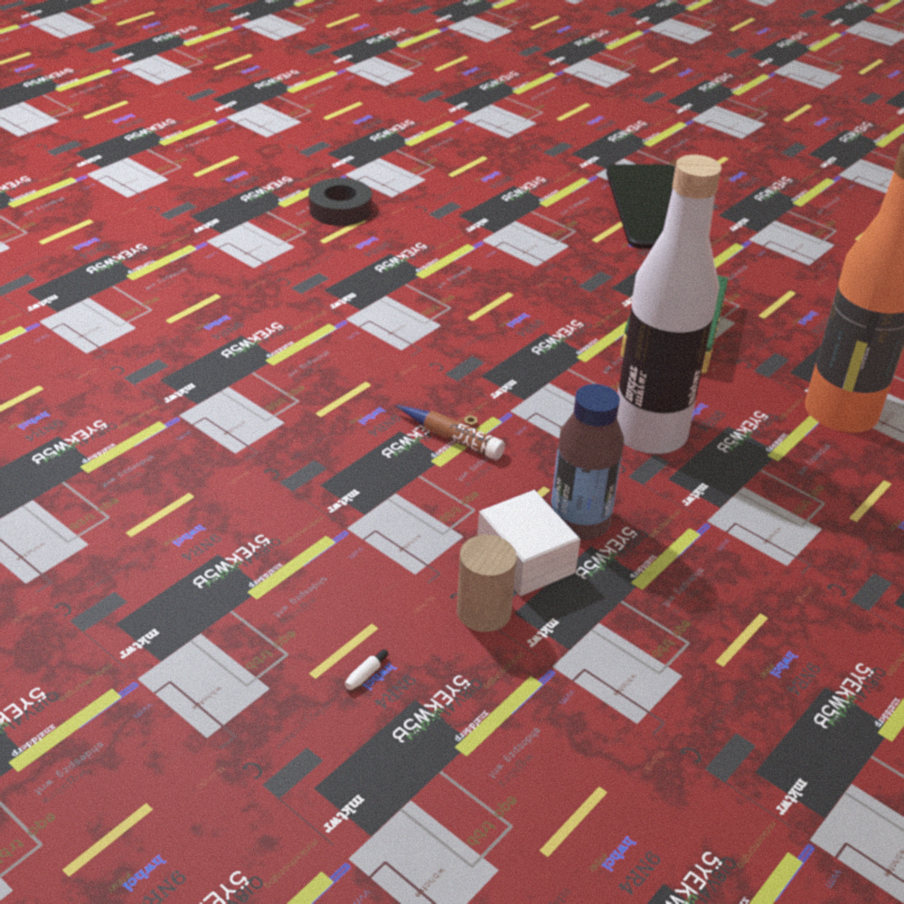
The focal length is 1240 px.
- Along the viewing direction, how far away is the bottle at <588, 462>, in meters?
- 0.839 m
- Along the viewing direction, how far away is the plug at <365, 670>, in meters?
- 0.779 m
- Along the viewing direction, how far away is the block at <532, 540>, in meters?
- 0.835 m
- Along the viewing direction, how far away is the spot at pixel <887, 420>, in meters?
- 1.005 m
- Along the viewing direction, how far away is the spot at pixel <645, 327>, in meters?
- 0.897 m
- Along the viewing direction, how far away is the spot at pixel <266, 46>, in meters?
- 1.526 m
